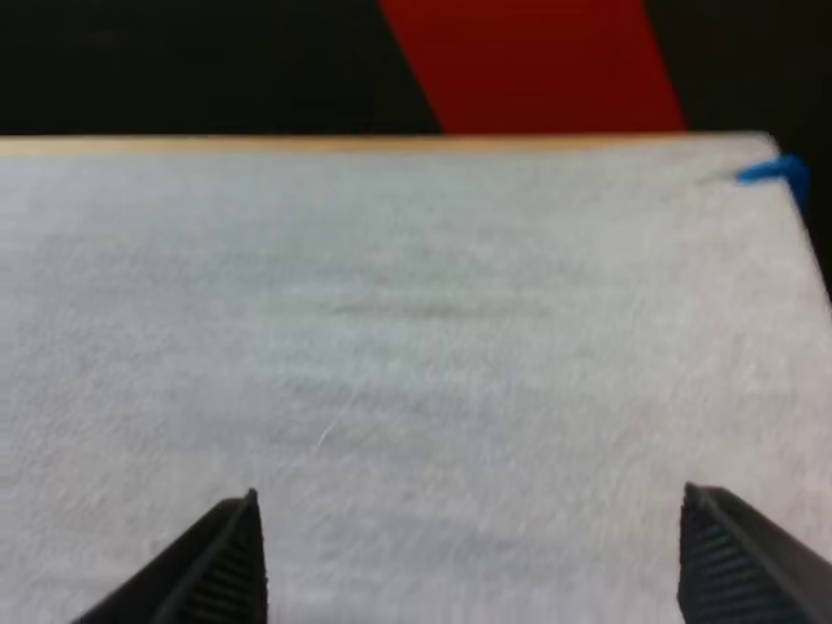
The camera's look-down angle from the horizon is 38°.
